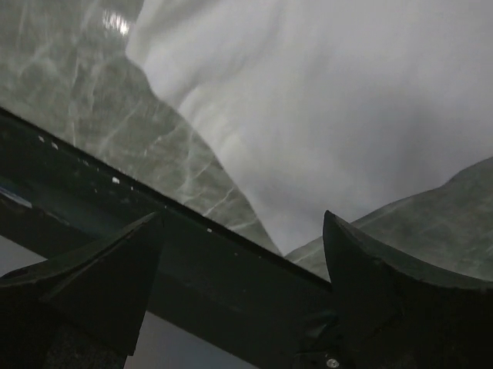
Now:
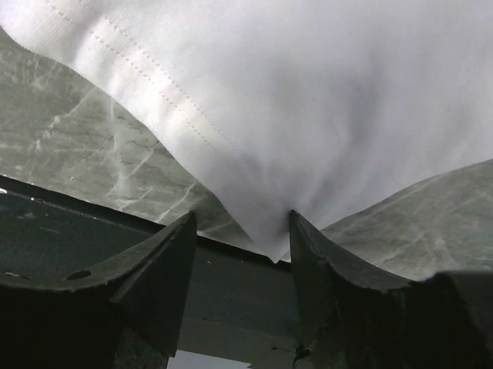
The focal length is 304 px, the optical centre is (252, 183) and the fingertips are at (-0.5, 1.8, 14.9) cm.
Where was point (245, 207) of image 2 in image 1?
[266, 210]
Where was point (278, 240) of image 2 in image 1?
[287, 240]
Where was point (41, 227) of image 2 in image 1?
[131, 210]
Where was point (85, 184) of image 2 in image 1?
[165, 181]
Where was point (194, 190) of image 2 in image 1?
[232, 193]
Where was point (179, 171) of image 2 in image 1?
[224, 178]
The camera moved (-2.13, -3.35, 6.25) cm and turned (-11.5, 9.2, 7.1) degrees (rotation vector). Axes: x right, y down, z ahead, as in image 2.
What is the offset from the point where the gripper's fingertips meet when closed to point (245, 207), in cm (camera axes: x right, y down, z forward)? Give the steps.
Match in image 1: (266, 210)
Lens distortion: small
Corrected for the turn = (266, 210) rotated by (11.5, -9.2, -7.1) degrees = (216, 150)
Parallax in y = 150 − 207 = -57 px
Pixels from centre = 150 − 183 = -33 px
Depth = (focal length × move down − pixels from centre × move ahead) ÷ parallax = (304 × (-3.35) − (-33) × 6.25) ÷ (-57) = (-1018.4 − (-206.25)) ÷ (-57) = -812.15 ÷ (-57) = 14.2 cm
Right of the camera = (x − centre x) × depth ÷ focal length = (245 − 252) × 14.2 ÷ 304 = -0.3 cm
Down from the camera = (y − centre y) × depth ÷ focal length = (207 − 183) × 14.2 ÷ 304 = 1.1 cm
From the fingertips = (right, down, depth) − fingertips = (-0.3, 1.1, 14.2) − (-0.5, 1.8, 14.9) = (0.2, -0.7, -0.7) cm
Would the fingertips close on that exact spot? yes
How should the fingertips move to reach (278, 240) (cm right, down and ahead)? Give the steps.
Match in image 1: (287, 240)
Lens distortion: small
Corrected for the turn = (287, 240) rotated by (11.5, -9.2, -7.1) degrees = (241, 177)
Parallax in y = 177 − 240 = -63 px
Pixels from centre = 177 − 183 = -6 px
Depth = (focal length × move down − pixels from centre × move ahead) ÷ parallax = (304 × (-3.35) − (-6) × 6.25) ÷ (-63) = (-1018.4 − (-37.5)) ÷ (-63) = -980.9 ÷ (-63) = 15.6 cm
Right of the camera = (x − centre x) × depth ÷ focal length = (278 − 252) × 15.6 ÷ 304 = 1.3 cm
Down from the camera = (y − centre y) × depth ÷ focal length = (240 − 183) × 15.6 ÷ 304 = 2.9 cm
From the fingertips = (right, down, depth) − fingertips = (1.3, 2.9, 15.6) − (-0.5, 1.8, 14.9) = (1.8, 1.1, 0.7) cm
Would the fingertips close on that exact spot? maybe
